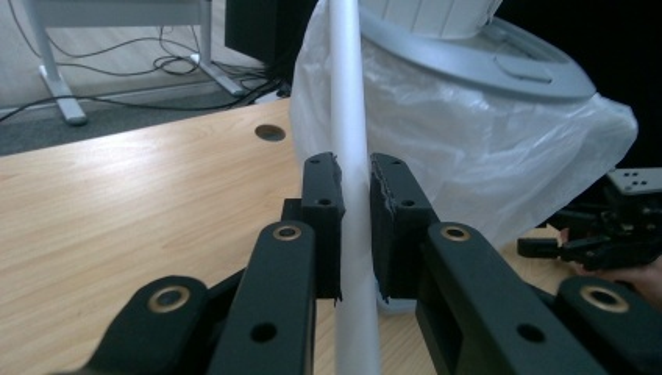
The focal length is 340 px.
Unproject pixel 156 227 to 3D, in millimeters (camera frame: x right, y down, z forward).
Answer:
(-185, 42, 358)

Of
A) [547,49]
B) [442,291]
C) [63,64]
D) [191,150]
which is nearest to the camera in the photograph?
[442,291]

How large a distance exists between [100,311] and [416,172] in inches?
11.03

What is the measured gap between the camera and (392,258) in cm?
8.5

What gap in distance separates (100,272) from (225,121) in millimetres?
299

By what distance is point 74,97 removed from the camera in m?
1.451

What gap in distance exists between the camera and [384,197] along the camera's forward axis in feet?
0.295

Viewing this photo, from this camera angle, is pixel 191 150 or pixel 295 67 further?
pixel 191 150

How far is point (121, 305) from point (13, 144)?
1.381 m

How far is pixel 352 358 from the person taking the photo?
0.094 metres

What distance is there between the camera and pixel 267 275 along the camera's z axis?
62mm

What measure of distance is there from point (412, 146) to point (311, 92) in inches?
4.21

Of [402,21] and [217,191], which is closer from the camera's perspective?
[402,21]

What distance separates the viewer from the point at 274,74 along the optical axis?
201.3cm

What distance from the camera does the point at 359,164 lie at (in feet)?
0.376

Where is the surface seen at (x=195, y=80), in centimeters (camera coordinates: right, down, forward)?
(-74.8, -59.4, 187.0)

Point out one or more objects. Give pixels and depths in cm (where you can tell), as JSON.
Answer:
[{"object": "rod", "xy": [348, 147], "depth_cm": 11.5}, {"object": "clear plastic liner bag", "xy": [469, 147]}]

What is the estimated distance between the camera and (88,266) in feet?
1.013
